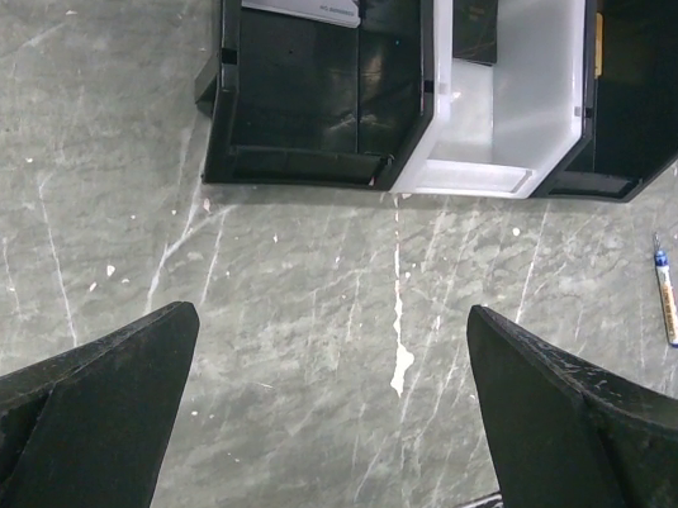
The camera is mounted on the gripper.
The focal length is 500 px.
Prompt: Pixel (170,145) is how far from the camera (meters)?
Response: 0.298 meters

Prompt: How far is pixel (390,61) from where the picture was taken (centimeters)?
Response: 30.8 centimeters

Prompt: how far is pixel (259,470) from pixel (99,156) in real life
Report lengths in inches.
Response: 8.7 inches

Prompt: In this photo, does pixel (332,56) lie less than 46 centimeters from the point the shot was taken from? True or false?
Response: true

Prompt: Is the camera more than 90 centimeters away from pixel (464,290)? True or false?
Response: false

